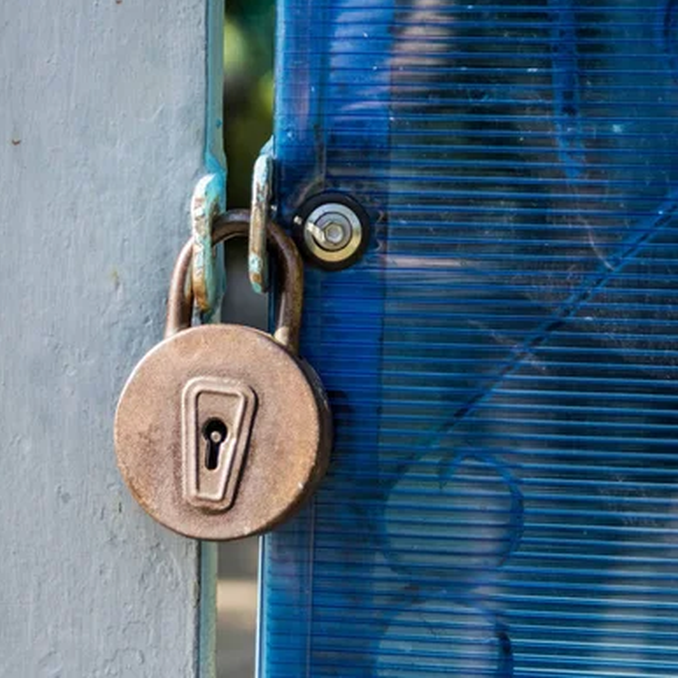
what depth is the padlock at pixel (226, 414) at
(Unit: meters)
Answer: 0.449 m.
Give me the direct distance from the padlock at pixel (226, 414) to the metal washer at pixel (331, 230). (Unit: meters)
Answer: 0.054 m.
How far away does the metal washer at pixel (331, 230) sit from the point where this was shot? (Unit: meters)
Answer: 0.458 m.
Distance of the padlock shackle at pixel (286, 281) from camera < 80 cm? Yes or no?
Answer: Yes.
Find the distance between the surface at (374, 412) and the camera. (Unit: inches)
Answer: 18.2 in.
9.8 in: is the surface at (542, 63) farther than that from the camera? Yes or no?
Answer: Yes.
